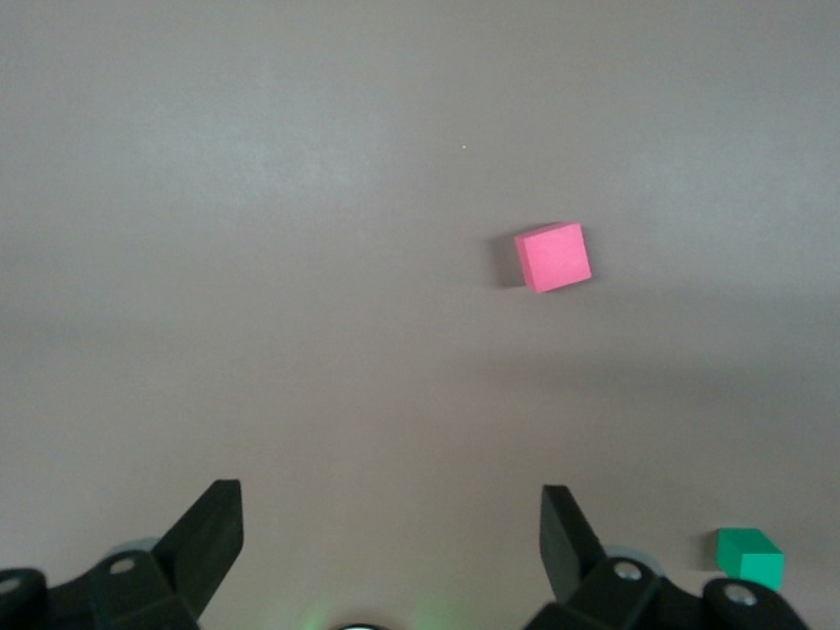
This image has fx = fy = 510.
**If the image were mirrored left to right before planning, on which side, right or left, would the pink cube located at column 553, row 250 appear?**
left

**If I poke the pink cube located at column 553, row 250 on its left side, will it slide toward the centre of the photo?**
no

**Sliding the camera sideways to get the green cube located at column 748, row 554 out of the shot quickest, which way should it move, right or left?**
left

**Would the right arm have the shorter reach to the green cube located at column 748, row 554, if arms stood at the photo's left and right edges?**
yes

